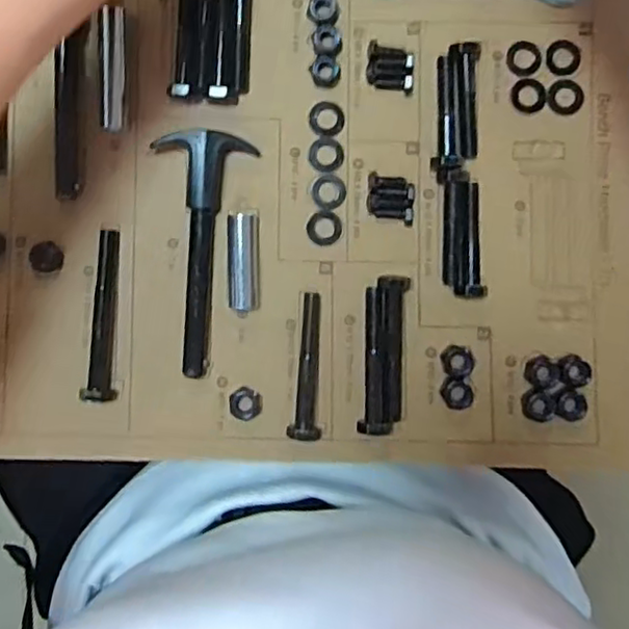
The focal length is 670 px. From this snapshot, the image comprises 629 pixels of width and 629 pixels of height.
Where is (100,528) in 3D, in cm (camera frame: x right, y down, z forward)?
(-13.5, 12.9, 44.4)

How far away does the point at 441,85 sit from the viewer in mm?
354

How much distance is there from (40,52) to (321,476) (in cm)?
28.3

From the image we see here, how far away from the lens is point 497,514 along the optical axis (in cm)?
44.7

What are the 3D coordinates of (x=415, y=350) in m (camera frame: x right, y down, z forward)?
(0.053, 0.016, 0.380)

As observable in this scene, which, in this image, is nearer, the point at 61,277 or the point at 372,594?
the point at 372,594

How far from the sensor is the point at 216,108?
353 mm

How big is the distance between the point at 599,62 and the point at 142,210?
0.860 feet

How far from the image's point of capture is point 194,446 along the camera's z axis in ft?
1.251

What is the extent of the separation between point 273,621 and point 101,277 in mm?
187

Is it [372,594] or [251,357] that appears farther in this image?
[251,357]

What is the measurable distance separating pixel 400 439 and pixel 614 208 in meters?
0.169

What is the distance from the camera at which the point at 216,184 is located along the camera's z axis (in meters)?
0.350

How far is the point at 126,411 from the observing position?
37.4 centimetres

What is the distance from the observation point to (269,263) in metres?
0.370

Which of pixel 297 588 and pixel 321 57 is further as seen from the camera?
pixel 321 57

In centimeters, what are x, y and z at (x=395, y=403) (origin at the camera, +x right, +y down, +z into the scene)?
(4.1, 4.3, 37.3)

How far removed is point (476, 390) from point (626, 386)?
7.8cm

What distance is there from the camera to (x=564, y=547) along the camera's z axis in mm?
489

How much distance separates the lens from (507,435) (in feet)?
1.262

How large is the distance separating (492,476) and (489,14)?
0.940 ft
